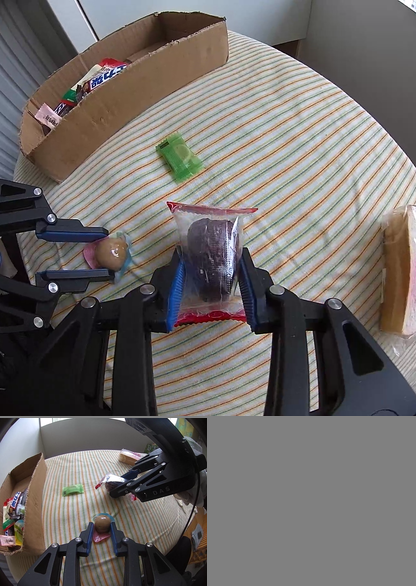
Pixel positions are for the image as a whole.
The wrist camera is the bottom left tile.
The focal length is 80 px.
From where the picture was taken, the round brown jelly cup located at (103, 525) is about 10.4 cm away.
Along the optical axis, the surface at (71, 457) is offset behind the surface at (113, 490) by 8.3 cm.
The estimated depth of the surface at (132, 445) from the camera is 60.9 cm.
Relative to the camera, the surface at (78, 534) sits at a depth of 10.6 cm.
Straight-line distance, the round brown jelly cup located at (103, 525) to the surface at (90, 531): 2.0 cm.
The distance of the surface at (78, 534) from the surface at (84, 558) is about 3.7 cm.
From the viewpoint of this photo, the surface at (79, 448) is 52.9 cm away.
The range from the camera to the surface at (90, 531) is 9.3 cm.
